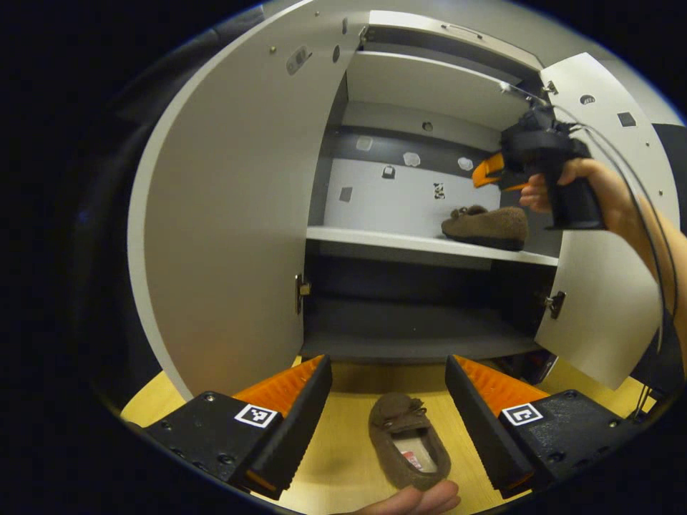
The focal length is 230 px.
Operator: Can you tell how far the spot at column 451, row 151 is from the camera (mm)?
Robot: 511 mm.
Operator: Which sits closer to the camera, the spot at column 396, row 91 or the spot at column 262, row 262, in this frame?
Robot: Closer: the spot at column 262, row 262
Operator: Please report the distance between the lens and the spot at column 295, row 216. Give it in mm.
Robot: Somewhere near 262 mm.
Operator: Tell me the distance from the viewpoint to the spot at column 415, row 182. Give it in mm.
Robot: It's 540 mm away.
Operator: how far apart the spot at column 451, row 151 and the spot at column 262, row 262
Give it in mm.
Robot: I get 583 mm.
